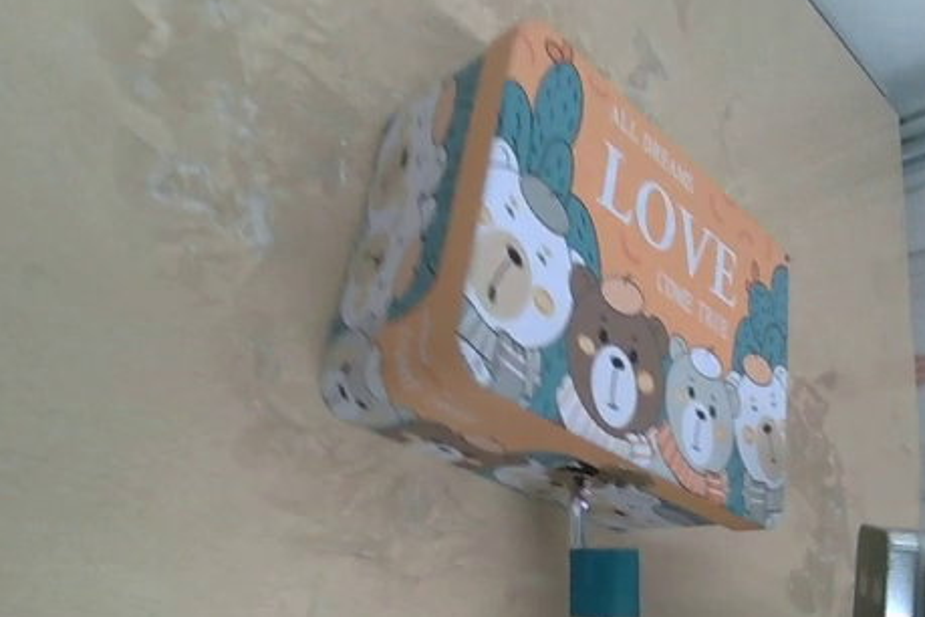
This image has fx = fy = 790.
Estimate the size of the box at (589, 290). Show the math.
Actual size ≈ 14.6 cm
Opposite edges: (537, 494), (636, 108)
Size in the image = sqrt((636 - 537)^2 + (494 - 108)^2) = 398 px
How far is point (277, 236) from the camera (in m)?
0.256
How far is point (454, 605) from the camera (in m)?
0.283
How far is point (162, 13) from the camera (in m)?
0.241
